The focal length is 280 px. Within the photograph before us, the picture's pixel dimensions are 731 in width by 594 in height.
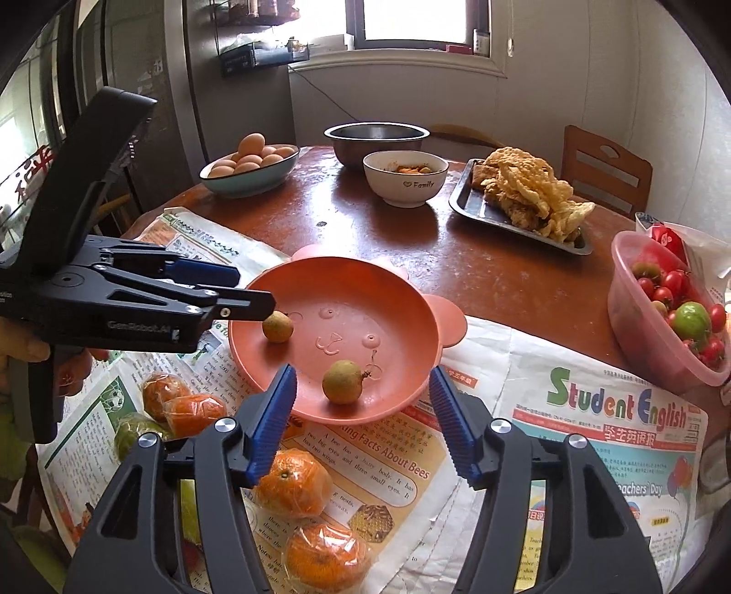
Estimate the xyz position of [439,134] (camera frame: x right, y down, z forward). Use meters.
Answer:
(0.318, -0.685, 0.971)

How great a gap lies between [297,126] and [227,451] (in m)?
1.355

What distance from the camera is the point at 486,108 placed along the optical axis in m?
0.838

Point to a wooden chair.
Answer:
(603,169)

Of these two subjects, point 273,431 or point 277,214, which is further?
point 277,214

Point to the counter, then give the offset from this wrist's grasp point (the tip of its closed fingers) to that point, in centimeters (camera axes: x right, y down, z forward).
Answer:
(480, 274), offset (11.7, -6.3, 13.3)

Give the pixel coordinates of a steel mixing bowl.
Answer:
(377, 137)

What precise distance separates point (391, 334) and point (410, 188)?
7.77 inches

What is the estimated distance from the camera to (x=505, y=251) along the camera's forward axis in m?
0.289

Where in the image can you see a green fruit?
[133,434]

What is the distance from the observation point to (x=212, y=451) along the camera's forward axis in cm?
6.0

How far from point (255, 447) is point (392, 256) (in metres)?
0.242

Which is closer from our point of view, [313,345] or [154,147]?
[313,345]

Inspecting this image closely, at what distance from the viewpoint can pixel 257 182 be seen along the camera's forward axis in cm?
39.2

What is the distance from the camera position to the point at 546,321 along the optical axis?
216 millimetres

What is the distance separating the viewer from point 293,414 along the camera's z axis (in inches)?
5.66

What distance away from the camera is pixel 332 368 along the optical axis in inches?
6.48

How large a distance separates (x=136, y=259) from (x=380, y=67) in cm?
117.9

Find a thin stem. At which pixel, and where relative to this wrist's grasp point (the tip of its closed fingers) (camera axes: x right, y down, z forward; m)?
(374, 352), offset (0.008, 0.000, 0.070)

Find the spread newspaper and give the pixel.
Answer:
[594,411]

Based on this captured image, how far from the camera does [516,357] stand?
0.616ft

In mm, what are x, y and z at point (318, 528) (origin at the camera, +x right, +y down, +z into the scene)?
(-21, 107, 99)

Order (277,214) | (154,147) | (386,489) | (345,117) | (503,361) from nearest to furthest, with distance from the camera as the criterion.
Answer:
(386,489), (503,361), (277,214), (154,147), (345,117)
